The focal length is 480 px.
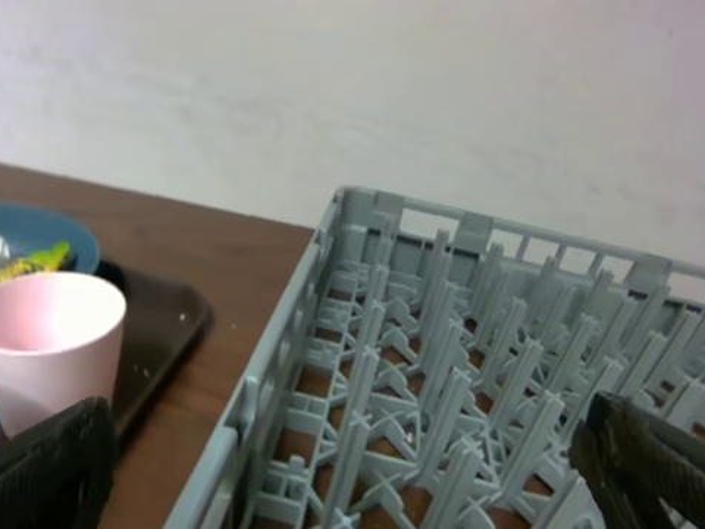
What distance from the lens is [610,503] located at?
0.088 metres

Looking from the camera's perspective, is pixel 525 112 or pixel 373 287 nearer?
pixel 373 287

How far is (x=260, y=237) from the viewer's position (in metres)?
0.579

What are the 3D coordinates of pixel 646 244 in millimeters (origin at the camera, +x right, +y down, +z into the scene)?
(378, -26, 619)

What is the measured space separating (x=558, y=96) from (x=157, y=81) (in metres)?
0.467

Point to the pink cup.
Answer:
(41, 346)

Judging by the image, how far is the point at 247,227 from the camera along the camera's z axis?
597 mm

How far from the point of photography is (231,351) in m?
0.385

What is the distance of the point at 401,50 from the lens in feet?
1.743

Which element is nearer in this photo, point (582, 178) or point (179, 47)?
point (179, 47)

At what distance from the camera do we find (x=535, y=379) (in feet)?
1.362

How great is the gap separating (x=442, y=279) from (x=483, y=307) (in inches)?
3.85

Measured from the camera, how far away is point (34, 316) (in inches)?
10.91

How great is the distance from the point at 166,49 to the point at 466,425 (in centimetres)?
51.0

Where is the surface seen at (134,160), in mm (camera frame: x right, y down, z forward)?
(-281, -133, 604)

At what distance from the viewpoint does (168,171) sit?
60.8cm

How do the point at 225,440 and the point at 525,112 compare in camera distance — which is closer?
the point at 225,440

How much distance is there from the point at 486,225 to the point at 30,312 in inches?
16.11
